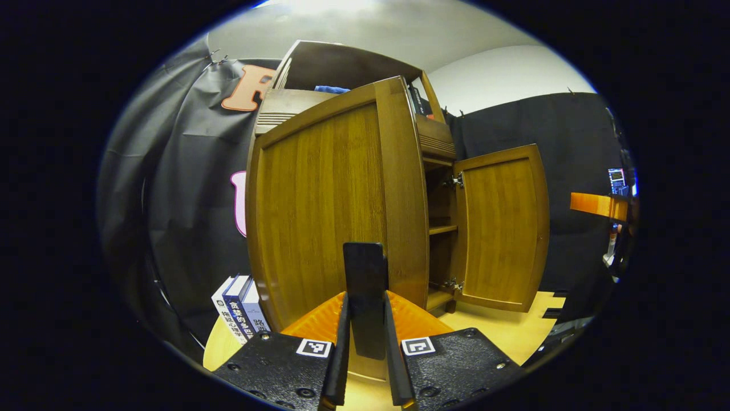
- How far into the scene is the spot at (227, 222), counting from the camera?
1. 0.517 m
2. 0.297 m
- 1
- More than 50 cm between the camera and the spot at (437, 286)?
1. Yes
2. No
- 1
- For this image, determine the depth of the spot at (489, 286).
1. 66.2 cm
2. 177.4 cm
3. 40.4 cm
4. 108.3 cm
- 3
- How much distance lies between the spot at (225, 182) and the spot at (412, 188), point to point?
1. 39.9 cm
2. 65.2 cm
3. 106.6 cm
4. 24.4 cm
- 2
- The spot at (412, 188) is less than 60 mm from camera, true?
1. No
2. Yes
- 1
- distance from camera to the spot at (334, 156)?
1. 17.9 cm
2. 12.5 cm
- 1
